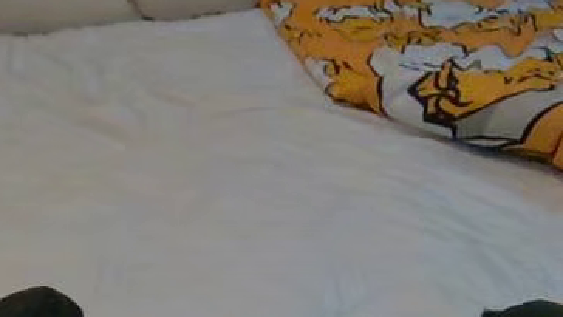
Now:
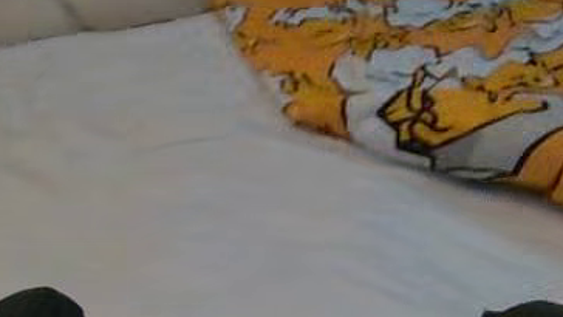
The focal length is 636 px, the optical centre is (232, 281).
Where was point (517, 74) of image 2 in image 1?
[533, 67]
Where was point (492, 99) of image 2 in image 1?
[508, 81]
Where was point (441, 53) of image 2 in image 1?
[468, 49]
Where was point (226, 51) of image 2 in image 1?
[274, 41]
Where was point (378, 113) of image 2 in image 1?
[409, 90]
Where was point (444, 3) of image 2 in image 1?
[474, 9]
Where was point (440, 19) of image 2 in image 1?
[469, 22]
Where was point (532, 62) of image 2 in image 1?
[549, 59]
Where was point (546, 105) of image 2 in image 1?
[553, 87]
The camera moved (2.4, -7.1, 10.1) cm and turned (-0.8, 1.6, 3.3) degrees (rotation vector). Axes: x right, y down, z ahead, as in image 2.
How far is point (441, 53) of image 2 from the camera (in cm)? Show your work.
In image 1: (468, 49)
Lens distortion: small
With the camera's turn undone = (468, 49) rotated by (0.8, -1.6, -3.3) degrees = (435, 29)
Disparity in y = 29 − 53 = -24 px
Pixels from centre = 29 − 281 = -252 px
Depth = (focal length × move down − pixels from centre × move ahead) / disparity = (636 × (-7.1) − (-252) × 10.1) / (-24) = (-4515.6 − (-2545.2)) / (-24) = -1970.4 / (-24) = 82.1 cm
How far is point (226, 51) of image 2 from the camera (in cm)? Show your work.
In image 1: (274, 41)
Lens distortion: small
With the camera's turn undone = (274, 41) rotated by (0.8, -1.6, -3.3) degrees = (242, 30)
Disparity in y = 30 − 51 = -21 px
Pixels from centre = 30 − 281 = -251 px
Depth = (focal length × move down − pixels from centre × move ahead) / disparity = (636 × (-7.1) − (-251) × 10.1) / (-21) = (-4515.6 − (-2535.1)) / (-21) = -1980.5 / (-21) = 94.3 cm
